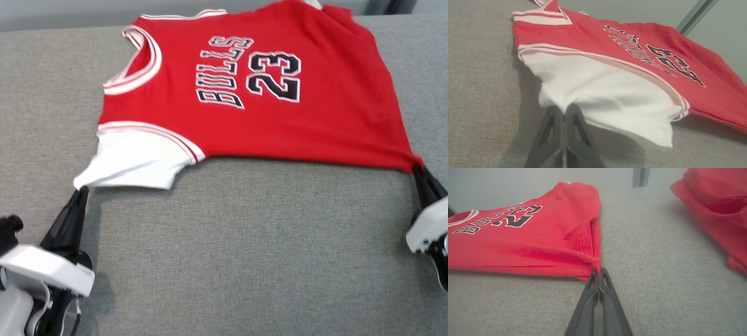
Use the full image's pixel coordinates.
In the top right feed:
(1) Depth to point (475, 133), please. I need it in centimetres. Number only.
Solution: 13.4
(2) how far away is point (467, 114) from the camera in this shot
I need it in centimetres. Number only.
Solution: 14.0
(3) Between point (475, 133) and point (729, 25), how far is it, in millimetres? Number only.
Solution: 926
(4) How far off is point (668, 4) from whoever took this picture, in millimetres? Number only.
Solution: 740
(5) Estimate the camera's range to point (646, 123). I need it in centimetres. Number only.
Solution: 15.9
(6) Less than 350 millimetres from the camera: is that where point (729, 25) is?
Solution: no
